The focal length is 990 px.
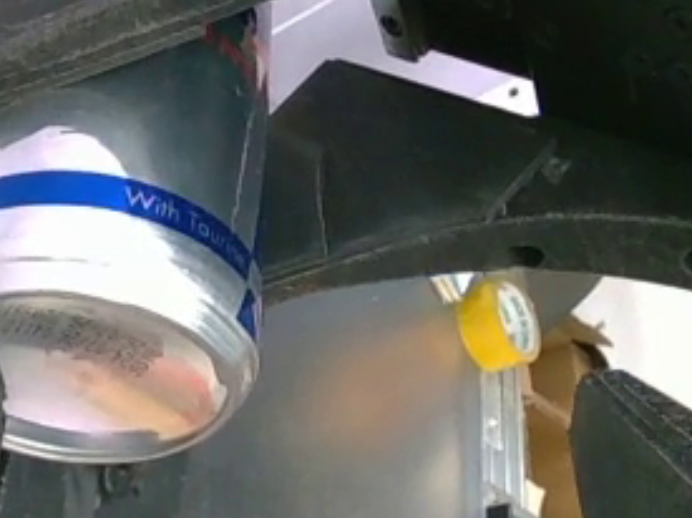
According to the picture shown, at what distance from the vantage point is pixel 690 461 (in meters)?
0.10

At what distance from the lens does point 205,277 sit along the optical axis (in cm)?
13.4

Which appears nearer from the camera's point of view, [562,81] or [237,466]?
[562,81]

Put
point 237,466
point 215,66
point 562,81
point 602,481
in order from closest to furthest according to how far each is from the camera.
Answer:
point 602,481 < point 215,66 < point 562,81 < point 237,466

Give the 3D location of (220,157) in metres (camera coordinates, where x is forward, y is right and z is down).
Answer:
(0.148, -0.019, -0.015)

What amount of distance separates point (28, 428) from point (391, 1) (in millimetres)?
110

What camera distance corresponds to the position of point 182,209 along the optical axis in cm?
13.6

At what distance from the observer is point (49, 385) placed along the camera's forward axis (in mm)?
141

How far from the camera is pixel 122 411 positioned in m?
0.15

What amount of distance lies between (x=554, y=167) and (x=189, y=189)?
71 mm

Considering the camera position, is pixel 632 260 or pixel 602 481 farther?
pixel 632 260

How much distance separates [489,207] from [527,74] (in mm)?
38

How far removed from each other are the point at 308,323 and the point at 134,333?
669 mm

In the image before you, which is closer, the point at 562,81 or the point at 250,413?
the point at 562,81

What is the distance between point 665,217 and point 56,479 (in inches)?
18.24

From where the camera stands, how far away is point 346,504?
763 millimetres

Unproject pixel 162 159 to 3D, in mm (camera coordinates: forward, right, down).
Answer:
(139, -26, -14)

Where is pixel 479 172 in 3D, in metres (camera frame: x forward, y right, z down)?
(0.181, 0.024, -0.016)

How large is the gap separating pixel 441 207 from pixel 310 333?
626 mm

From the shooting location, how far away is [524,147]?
0.18 meters

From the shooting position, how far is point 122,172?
13.4 centimetres

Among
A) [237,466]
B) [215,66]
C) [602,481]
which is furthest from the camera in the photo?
[237,466]

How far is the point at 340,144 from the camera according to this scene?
0.637 ft
